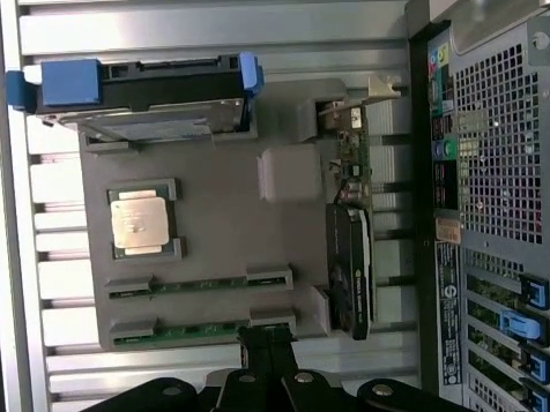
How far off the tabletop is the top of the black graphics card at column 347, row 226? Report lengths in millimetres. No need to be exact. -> Approx. 83 mm.
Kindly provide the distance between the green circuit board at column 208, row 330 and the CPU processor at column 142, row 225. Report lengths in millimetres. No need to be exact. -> Approx. 97 mm.
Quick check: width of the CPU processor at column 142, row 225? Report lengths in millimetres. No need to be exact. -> Approx. 47 mm.
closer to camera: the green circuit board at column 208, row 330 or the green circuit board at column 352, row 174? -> The green circuit board at column 352, row 174.
